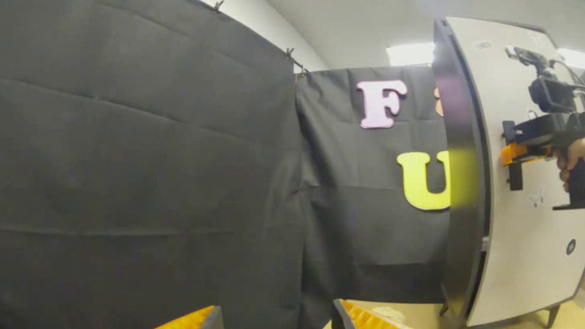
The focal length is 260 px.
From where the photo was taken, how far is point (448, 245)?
716 millimetres

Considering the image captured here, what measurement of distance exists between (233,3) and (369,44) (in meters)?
2.081

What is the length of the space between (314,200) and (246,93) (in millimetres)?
712

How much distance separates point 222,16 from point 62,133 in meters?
0.992

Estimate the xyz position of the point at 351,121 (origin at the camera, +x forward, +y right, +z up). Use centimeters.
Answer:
(145.8, 34.7, 28.5)

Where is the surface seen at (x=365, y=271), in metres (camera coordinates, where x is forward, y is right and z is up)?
(1.141, 0.377, -0.598)

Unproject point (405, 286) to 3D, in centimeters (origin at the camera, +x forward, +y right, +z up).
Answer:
(104.3, 57.4, -67.0)

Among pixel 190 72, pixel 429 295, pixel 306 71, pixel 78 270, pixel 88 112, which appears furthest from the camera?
pixel 306 71

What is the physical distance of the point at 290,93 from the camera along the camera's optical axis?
4.925 ft

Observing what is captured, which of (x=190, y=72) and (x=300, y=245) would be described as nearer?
(x=190, y=72)

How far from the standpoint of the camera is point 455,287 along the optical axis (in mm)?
530

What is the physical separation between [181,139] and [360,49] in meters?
3.228

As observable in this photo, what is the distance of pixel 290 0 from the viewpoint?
2147 mm

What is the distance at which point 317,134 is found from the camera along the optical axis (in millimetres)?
1440

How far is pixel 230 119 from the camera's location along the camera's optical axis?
40.41 inches

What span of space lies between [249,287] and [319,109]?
1.171 meters

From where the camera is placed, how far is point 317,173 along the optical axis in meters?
1.385

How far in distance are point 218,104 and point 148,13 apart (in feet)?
1.706

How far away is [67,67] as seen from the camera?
17.46 inches

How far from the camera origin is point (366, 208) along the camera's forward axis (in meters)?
1.249

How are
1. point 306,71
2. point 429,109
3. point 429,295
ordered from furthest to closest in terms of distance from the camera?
point 306,71
point 429,109
point 429,295

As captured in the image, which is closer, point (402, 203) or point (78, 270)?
point (78, 270)

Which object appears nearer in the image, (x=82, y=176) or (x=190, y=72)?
(x=82, y=176)
